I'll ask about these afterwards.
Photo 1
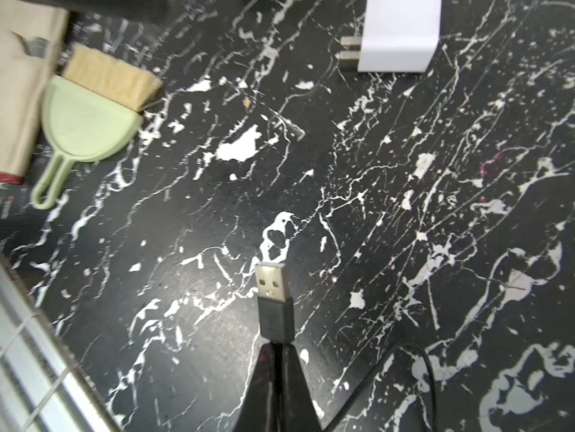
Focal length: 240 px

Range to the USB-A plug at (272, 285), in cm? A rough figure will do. 9
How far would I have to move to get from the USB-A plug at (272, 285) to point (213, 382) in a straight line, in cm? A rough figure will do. 14
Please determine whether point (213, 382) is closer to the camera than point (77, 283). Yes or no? Yes.
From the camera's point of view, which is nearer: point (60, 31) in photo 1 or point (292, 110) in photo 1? point (292, 110) in photo 1
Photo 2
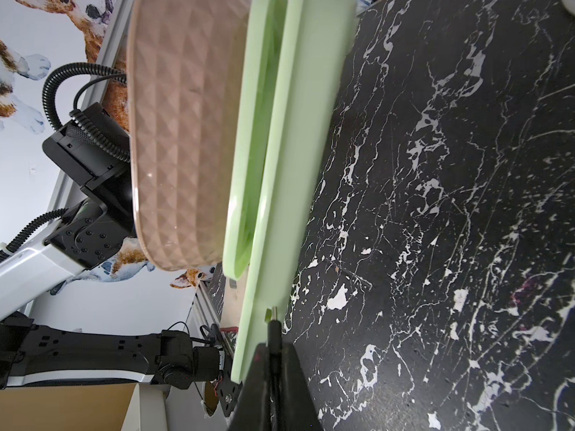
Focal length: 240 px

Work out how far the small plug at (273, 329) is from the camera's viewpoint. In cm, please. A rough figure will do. 9
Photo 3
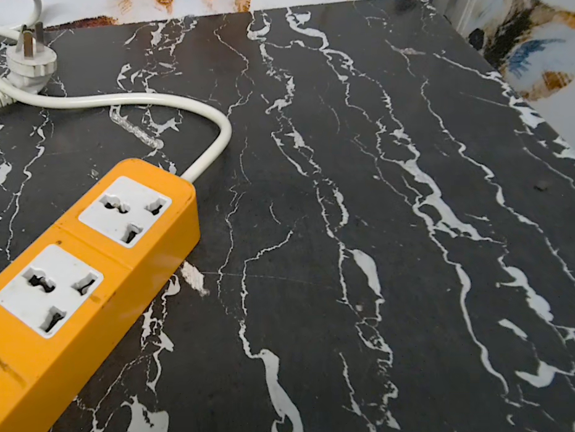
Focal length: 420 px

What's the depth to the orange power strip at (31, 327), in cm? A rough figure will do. 14
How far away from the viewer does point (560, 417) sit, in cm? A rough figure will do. 19
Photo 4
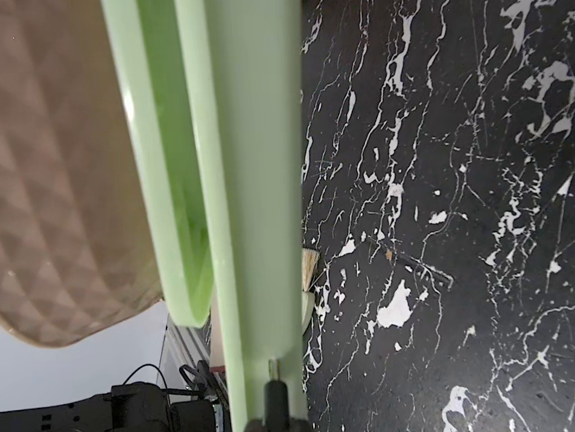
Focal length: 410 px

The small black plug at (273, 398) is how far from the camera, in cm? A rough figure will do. 9
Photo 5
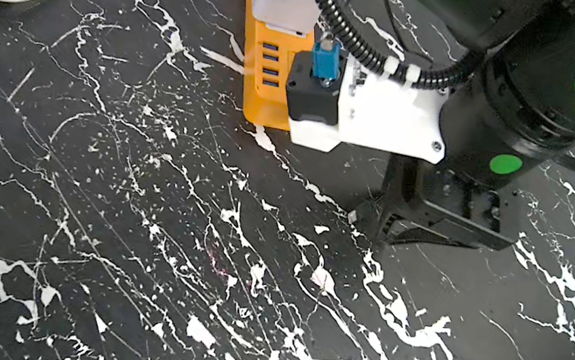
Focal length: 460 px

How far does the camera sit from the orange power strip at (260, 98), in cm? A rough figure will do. 33
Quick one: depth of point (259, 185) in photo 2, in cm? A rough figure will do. 8
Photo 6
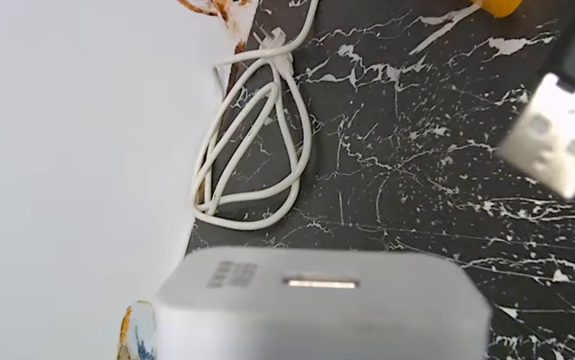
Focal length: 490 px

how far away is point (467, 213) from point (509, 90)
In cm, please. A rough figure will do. 8
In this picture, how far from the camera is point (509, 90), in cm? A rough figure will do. 31
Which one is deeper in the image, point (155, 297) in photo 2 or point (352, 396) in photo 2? point (155, 297) in photo 2
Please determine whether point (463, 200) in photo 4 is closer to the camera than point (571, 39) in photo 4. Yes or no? No.
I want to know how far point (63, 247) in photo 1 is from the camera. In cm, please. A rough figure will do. 22
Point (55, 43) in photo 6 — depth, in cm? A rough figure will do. 51
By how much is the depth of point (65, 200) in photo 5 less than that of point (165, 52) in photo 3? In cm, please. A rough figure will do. 7
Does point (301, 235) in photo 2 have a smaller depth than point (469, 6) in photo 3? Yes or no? Yes.
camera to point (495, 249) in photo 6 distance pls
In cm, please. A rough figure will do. 28
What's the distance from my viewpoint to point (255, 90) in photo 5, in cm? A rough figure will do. 33
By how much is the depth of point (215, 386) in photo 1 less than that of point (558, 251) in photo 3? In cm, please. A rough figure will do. 8
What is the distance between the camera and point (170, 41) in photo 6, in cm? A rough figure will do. 58
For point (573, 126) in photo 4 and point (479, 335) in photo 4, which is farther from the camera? point (479, 335) in photo 4
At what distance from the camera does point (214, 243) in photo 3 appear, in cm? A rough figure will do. 22
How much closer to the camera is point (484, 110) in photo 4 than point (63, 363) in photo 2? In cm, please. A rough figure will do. 7
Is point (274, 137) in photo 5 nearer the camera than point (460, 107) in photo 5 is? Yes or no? No.
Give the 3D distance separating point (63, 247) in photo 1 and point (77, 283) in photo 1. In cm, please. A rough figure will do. 4
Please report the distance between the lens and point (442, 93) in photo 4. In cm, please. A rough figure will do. 30
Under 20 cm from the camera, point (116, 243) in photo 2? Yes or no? No.
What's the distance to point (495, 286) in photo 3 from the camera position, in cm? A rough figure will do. 23
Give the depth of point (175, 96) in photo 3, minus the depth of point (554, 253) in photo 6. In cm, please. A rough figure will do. 4
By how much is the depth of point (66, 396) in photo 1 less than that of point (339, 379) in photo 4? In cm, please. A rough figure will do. 17
